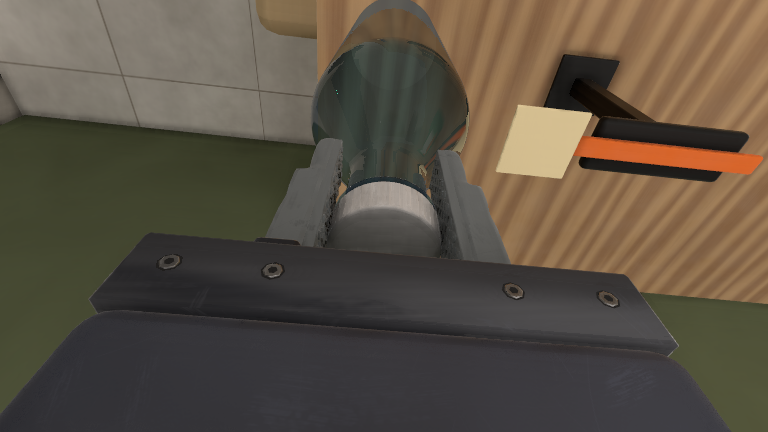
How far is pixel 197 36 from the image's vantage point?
120.0 centimetres

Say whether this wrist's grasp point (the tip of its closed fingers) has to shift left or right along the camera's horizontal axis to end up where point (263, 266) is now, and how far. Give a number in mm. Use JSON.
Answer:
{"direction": "left", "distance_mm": 27}

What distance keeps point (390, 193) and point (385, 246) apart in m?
0.019

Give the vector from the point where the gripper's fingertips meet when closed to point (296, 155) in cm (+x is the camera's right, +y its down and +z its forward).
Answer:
(-34.2, -21.1, 119.0)

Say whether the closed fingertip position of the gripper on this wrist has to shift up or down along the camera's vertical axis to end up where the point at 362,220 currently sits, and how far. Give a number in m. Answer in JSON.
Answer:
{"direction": "down", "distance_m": 0.026}

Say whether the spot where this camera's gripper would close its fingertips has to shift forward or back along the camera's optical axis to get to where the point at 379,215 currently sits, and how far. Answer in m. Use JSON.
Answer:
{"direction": "back", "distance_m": 0.047}

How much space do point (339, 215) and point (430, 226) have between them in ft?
0.103

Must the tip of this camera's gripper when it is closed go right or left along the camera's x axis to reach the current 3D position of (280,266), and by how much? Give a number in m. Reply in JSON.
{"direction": "left", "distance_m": 0.023}

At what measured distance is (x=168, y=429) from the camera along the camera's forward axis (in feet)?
0.151

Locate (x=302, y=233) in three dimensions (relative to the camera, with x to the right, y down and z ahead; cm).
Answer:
(-2.3, 0.5, 10.0)

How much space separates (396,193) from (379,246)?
0.020 metres

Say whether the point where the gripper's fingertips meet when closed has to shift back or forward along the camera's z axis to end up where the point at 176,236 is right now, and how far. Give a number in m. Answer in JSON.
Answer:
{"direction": "back", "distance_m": 0.086}

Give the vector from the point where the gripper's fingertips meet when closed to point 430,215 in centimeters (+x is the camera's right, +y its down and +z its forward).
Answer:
(1.5, 2.4, -3.8)

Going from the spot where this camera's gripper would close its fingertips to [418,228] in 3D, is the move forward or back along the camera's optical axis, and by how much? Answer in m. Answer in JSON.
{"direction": "back", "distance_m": 0.044}

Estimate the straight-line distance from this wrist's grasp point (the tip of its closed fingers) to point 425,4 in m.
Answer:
0.452

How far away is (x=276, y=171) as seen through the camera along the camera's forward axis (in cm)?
124.5

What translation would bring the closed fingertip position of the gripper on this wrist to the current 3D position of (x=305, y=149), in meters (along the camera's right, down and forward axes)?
(-0.318, -0.243, 1.237)

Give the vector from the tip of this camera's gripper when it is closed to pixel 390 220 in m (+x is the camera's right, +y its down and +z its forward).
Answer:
(0.000, 0.026, -0.046)

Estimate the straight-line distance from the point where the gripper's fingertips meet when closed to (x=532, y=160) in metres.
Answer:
0.264

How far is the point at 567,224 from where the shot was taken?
2.441ft
